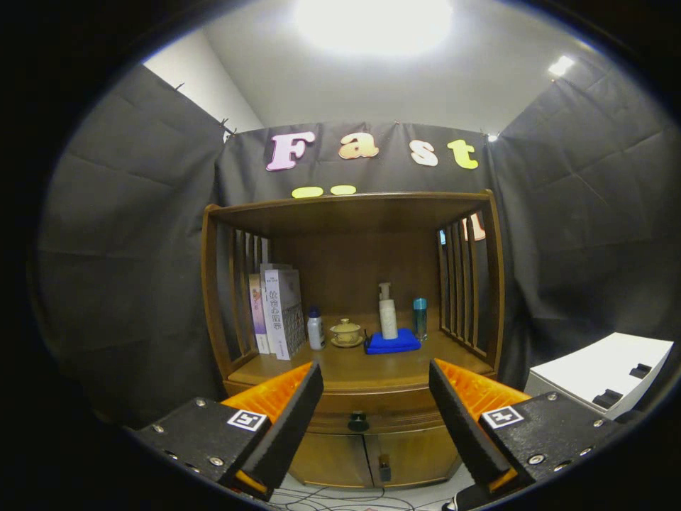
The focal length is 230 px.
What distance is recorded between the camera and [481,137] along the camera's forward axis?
1.315 m

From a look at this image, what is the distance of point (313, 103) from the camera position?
2342 millimetres

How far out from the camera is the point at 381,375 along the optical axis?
40.0cm

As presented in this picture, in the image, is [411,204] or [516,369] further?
[516,369]

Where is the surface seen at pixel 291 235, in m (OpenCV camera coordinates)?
(-0.153, -0.071, 0.703)

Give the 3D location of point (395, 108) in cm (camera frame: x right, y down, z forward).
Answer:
(58.0, -208.0, 223.7)

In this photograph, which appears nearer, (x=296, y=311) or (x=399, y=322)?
(x=296, y=311)

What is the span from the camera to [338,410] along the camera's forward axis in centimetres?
34.1

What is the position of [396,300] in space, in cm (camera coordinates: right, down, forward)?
(17.5, 16.2, 70.1)

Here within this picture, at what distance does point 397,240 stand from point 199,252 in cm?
89.3

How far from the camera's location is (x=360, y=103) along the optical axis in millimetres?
2246

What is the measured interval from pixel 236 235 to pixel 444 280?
610 millimetres

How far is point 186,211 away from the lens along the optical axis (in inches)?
37.14

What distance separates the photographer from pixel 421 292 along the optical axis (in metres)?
0.696

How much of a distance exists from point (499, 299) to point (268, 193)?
1283 millimetres

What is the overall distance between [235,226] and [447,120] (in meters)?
2.975

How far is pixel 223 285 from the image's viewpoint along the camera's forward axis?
96.3cm

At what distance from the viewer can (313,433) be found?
33.1 centimetres

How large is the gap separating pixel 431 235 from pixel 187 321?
40.93 inches

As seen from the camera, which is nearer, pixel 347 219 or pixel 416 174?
pixel 347 219

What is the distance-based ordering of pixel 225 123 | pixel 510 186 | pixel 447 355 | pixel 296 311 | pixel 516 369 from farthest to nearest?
pixel 225 123
pixel 510 186
pixel 516 369
pixel 296 311
pixel 447 355

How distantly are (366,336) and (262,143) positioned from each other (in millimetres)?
1475

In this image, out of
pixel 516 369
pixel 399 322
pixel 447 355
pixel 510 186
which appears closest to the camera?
pixel 447 355
